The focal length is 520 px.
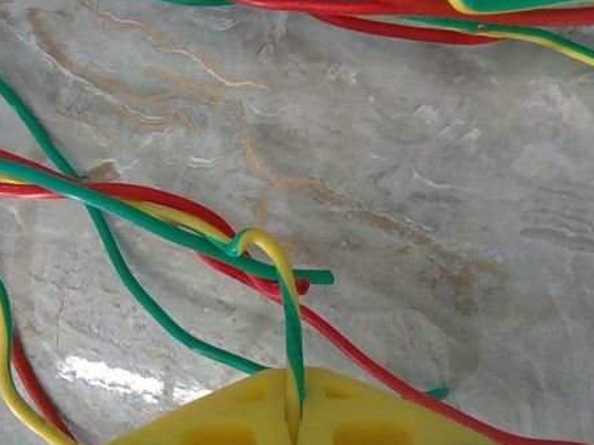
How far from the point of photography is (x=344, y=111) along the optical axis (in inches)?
4.94

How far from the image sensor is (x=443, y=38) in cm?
11.7

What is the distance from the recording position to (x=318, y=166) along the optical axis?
0.128 meters

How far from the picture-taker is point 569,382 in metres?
0.121

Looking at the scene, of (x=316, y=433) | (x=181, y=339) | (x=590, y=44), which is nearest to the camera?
(x=316, y=433)

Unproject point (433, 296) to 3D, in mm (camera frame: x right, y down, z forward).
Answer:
(33, 18, 125)

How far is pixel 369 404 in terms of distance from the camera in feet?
0.253

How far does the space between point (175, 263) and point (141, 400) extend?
0.040 m

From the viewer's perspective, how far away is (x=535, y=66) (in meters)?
0.116

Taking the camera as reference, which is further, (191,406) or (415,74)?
(415,74)

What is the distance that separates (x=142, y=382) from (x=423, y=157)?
0.315ft

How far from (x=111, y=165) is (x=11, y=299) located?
0.051m

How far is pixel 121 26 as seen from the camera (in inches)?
5.31

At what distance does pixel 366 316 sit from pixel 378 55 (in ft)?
0.209

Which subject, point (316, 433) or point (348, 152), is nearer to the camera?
point (316, 433)

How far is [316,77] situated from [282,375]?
7.3 cm

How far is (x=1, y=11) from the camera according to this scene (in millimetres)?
141

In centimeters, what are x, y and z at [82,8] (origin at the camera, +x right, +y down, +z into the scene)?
(-5.9, -5.9, 13.7)

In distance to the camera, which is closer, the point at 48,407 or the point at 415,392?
the point at 415,392

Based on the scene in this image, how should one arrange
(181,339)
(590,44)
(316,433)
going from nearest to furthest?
(316,433) < (590,44) < (181,339)

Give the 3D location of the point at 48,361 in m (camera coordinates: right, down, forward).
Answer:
(-0.072, 0.040, 0.148)

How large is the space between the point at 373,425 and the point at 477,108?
7.9cm

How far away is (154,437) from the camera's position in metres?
0.069
